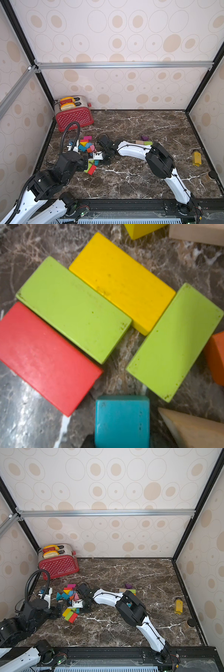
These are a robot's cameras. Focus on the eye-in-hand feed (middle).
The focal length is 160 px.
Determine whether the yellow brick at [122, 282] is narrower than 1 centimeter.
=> no
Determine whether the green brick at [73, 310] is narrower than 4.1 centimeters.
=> yes
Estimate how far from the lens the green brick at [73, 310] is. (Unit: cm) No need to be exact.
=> Roughly 9 centimeters.
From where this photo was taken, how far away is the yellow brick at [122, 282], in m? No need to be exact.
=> 0.09 meters from the camera.
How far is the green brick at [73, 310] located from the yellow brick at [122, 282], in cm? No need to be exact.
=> roughly 3 centimeters
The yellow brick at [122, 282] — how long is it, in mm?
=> I'd say 59 millimeters.
